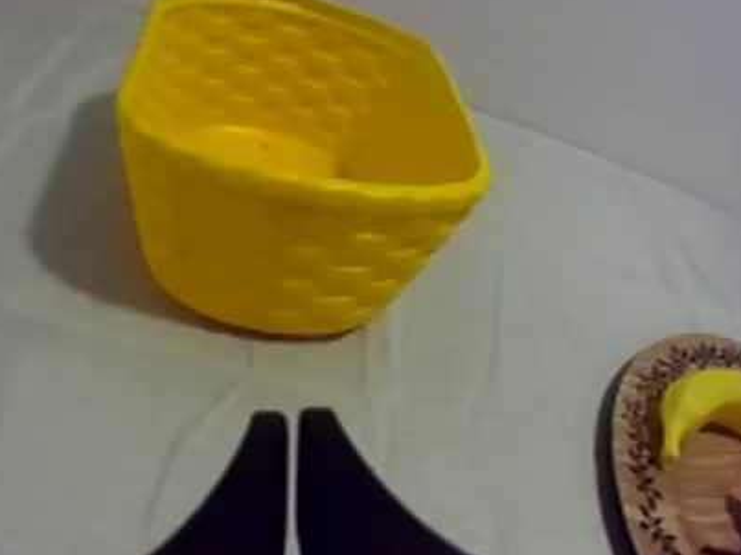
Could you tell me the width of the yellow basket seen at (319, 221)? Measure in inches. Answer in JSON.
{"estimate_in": 6.7}
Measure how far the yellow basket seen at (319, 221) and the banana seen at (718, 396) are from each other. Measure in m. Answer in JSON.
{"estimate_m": 0.298}
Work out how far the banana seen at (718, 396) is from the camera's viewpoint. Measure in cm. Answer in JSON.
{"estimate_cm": 39.9}
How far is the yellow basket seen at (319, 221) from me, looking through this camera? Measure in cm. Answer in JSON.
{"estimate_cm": 31.2}
